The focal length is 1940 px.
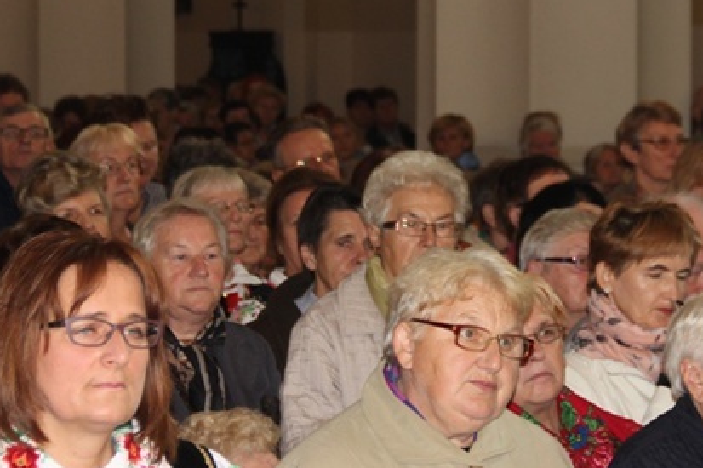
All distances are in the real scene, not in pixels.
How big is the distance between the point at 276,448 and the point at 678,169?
14.4 ft

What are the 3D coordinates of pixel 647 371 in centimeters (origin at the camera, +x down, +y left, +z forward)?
(40, -86, 558)

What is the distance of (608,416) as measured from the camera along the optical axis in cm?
539

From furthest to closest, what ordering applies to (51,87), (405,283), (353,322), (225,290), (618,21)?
1. (51,87)
2. (618,21)
3. (225,290)
4. (353,322)
5. (405,283)

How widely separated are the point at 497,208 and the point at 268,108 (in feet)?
23.9

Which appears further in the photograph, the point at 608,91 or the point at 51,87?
the point at 51,87

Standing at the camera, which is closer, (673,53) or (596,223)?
(596,223)

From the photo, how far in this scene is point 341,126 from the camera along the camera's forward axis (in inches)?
503

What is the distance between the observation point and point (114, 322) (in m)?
3.31

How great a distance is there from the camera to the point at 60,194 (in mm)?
6689

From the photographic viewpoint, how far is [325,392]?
17.2ft

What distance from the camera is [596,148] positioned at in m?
10.5

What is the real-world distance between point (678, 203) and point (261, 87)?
868 cm

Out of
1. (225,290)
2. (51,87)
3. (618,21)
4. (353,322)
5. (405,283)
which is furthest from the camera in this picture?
(51,87)

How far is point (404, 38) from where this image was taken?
72.3 ft

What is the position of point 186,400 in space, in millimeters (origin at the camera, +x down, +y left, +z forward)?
(450, 446, 5280)

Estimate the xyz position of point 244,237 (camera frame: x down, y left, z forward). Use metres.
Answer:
(0.01, 0.42, 7.70)

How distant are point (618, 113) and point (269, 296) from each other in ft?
15.6

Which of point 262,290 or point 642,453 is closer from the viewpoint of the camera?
point 642,453

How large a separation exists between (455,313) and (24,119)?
4.71m

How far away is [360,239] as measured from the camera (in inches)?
251

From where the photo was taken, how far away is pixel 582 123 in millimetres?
11029

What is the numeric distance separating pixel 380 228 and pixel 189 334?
65 cm
